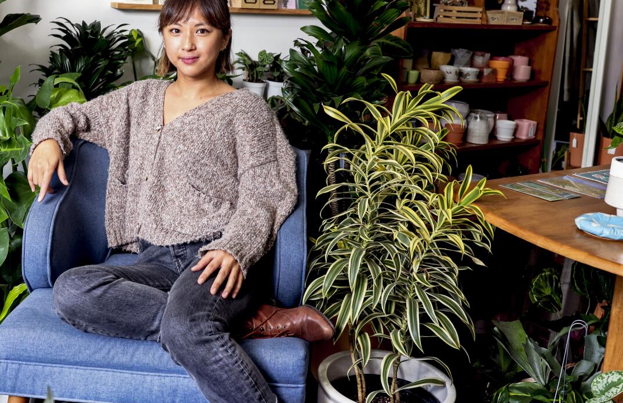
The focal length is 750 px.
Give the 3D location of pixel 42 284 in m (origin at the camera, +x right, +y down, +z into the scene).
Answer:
(-0.78, 0.24, 2.10)

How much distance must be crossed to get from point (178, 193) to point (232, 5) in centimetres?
159

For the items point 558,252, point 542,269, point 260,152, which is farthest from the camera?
point 542,269

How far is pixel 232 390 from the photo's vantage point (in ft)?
5.86

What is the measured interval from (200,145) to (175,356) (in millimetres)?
648

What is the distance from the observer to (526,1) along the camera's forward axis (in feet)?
15.6

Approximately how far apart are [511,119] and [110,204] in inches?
125

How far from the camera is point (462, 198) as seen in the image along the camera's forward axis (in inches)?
76.6

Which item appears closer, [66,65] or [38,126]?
[38,126]

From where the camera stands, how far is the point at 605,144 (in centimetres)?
543

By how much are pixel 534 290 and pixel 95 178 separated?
1479 mm

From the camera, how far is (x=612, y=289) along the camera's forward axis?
2512 millimetres

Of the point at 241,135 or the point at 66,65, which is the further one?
the point at 66,65

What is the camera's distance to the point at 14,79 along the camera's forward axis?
237 centimetres

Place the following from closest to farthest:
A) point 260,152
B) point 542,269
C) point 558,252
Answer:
point 558,252 < point 260,152 < point 542,269

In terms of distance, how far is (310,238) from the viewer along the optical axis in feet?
7.41

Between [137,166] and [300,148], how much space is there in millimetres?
588

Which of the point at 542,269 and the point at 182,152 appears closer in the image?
the point at 182,152

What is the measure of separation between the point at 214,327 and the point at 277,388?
235mm

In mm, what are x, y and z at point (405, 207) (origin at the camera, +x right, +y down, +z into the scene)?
(237, 15, 1950)

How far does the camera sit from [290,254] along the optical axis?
2.10 metres

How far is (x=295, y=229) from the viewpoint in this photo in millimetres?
2118

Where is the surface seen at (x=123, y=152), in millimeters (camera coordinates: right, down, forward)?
(-586, -151, 2278)
